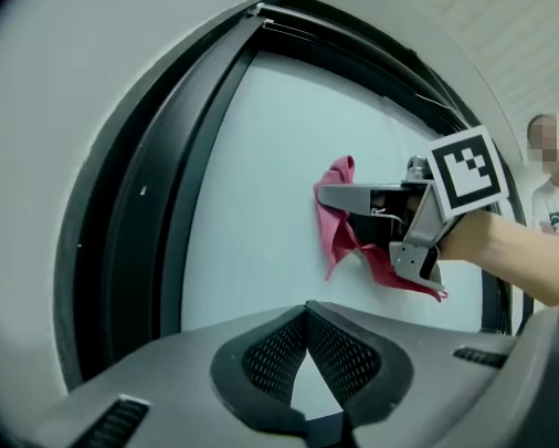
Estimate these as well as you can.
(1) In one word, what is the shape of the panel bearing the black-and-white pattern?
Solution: Square
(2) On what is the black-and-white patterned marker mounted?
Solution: The marker is mounted on the gripper at the right.
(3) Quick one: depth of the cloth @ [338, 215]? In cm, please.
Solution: 19.3 centimetres
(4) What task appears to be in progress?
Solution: Handling a pink cloth
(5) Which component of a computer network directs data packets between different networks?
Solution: A router
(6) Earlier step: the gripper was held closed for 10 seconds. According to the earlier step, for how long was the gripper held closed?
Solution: 10 seconds
